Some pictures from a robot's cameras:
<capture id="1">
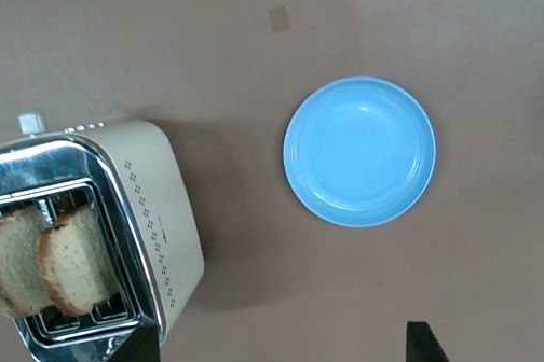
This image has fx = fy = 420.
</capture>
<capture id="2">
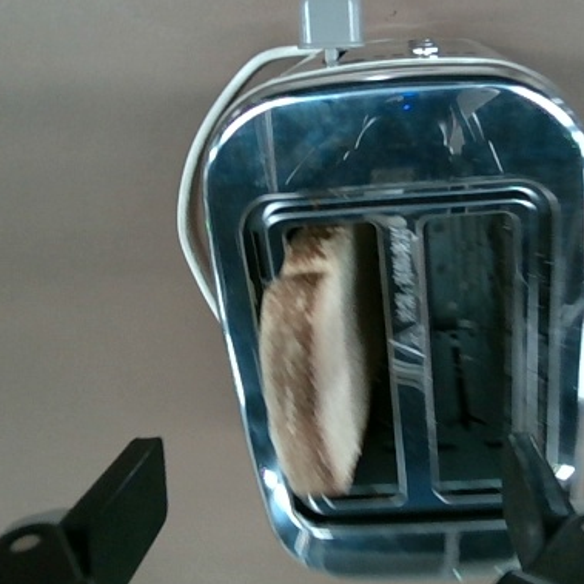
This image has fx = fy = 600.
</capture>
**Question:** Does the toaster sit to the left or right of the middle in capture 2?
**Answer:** right

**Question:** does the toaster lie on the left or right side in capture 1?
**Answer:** left

